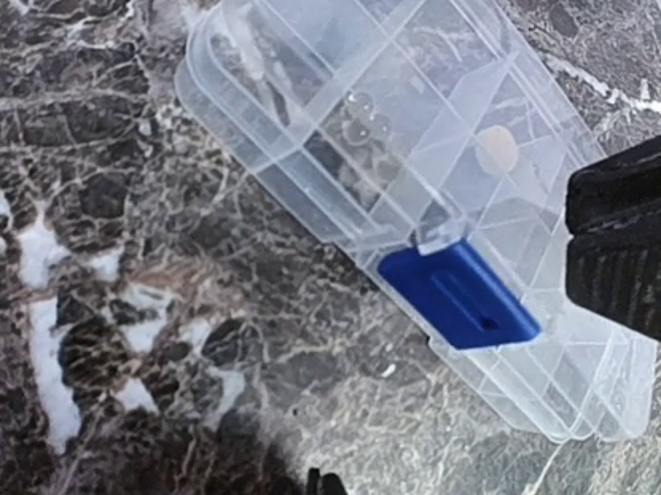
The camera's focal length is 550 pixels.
Input: For my depth test, please say which of the point at (602, 8) and the point at (27, 323) is the farther object.
Output: the point at (602, 8)
Input: Q: distance between the point at (645, 317) and the point at (241, 257), in centimetres?
Output: 7.4 cm
Input: If you measured straight from the point at (150, 420) to the point at (518, 400) with a ruler, what would you get, in centimetres?
Output: 8.3 cm
Input: how far away is the point at (602, 8) from the point at (199, 244)
Measure in centimetres.
Output: 18.7 cm
Input: Which of the point at (518, 400) and the point at (241, 257) is at the greater distance from the camera?
Output: the point at (518, 400)
